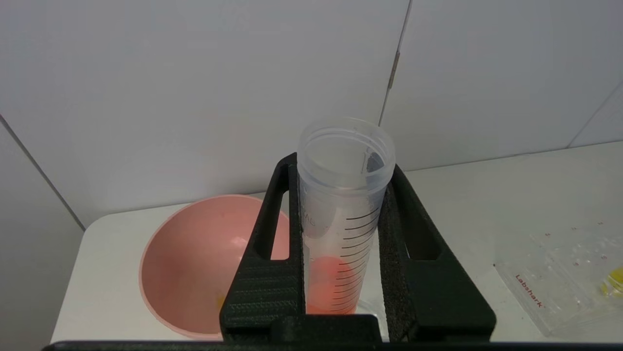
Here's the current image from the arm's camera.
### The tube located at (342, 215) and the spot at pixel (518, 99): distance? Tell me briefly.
roughly 468 millimetres

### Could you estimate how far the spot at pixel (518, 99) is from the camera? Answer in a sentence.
I'd estimate 450 millimetres.

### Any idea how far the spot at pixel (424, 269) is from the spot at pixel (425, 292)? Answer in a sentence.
My estimate is 7 millimetres.

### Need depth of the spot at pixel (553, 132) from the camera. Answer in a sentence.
It's about 528 millimetres away.

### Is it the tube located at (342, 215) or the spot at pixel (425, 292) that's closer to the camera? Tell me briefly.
Going with the spot at pixel (425, 292).

